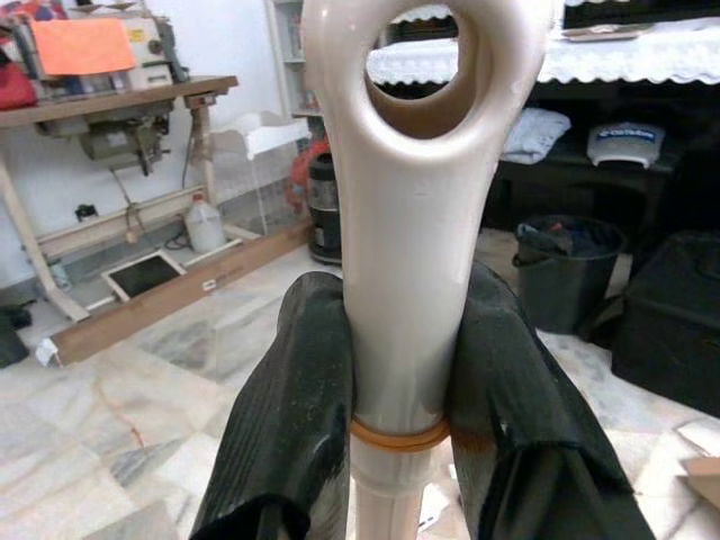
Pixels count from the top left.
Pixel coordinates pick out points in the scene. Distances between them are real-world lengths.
Straight-line distance, the spot at pixel x=352, y=304 to the spot at pixel x=371, y=284?
0.006 m.

Straight-line distance, the spot at pixel x=415, y=218 to the spot at pixel x=402, y=378?
0.030 m.

Straight-line distance, the spot at pixel x=450, y=223 to the spot at pixel x=453, y=165?
0.009 m.

Depth of the spot at pixel x=450, y=223 from the viewer?
0.065 m.

